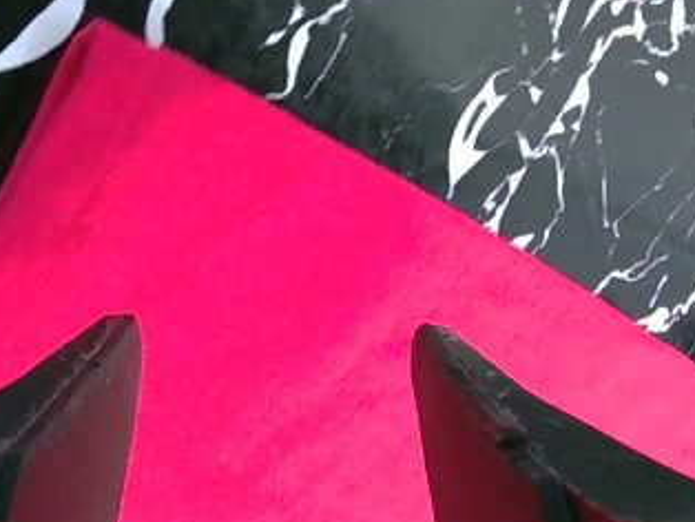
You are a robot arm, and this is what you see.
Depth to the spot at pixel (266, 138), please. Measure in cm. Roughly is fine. about 18 cm
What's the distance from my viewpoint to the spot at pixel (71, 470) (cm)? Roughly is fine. about 10 cm
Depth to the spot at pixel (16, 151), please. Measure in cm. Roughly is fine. about 15 cm
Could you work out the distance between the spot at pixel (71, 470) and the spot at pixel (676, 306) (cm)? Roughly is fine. about 23 cm
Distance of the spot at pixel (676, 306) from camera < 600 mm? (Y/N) Y
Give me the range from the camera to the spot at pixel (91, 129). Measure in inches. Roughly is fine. about 6 in
